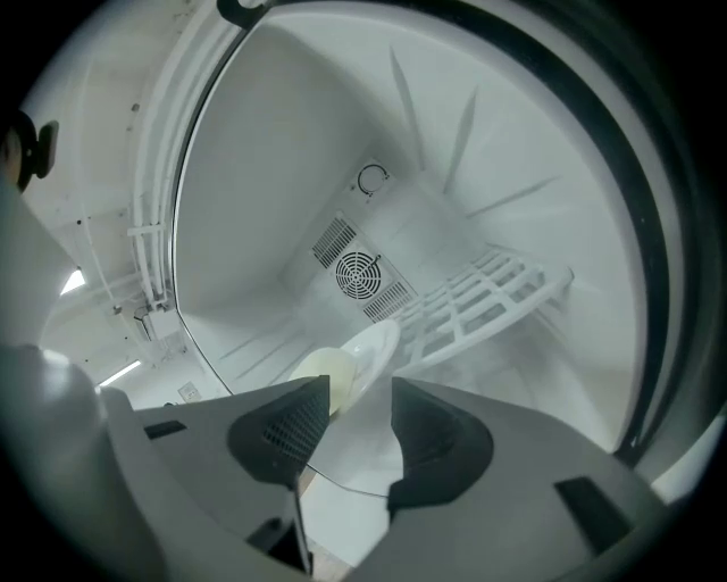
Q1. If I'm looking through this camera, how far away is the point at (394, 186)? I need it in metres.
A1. approximately 0.216 m

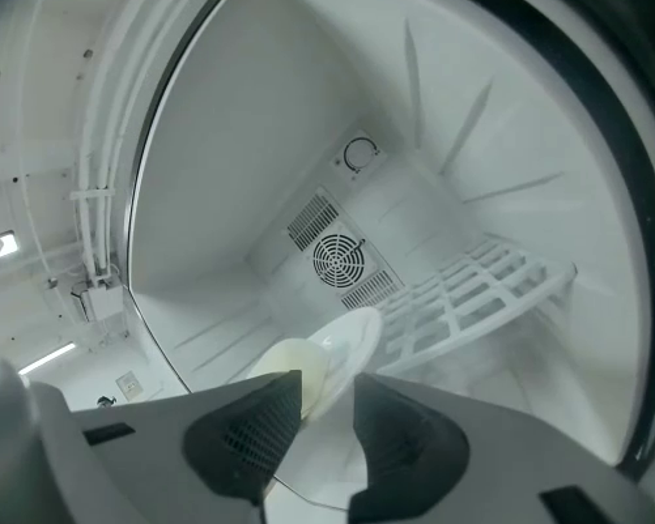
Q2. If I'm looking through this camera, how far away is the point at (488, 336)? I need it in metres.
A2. approximately 0.219 m

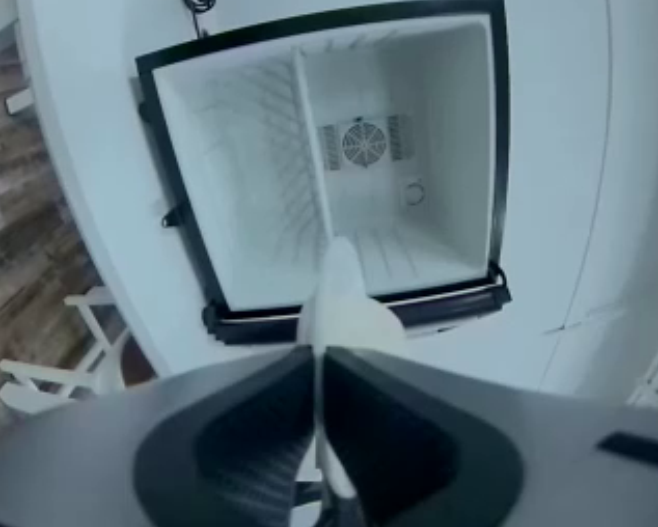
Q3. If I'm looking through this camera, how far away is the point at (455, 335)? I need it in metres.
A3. approximately 1.529 m

